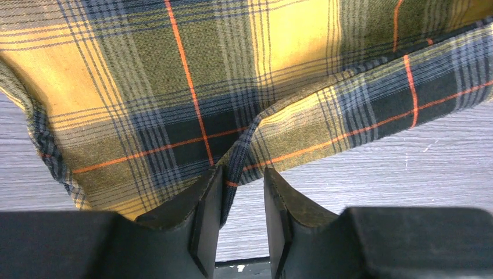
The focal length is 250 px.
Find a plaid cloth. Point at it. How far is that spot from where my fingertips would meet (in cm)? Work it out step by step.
Where the fingertips would meet: pixel (242, 171), depth ~ 14.9 cm
Plaid cloth: pixel (163, 87), depth ~ 14.3 cm
Ahead = object depth - fingertip depth = 14.3 - 14.9 = -0.6 cm
Right of the fingertips ~ -4.5 cm
Down from the fingertips ~ -4.8 cm
Straight-line distance = sqrt(ahead**2 + right**2 + down**2) = sqrt((-0.6)**2 + (-4.5)**2 + (-4.8)**2) = 6.6 cm
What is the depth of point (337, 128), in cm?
15.1
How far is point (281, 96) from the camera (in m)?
0.16
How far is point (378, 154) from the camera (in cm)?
20.7
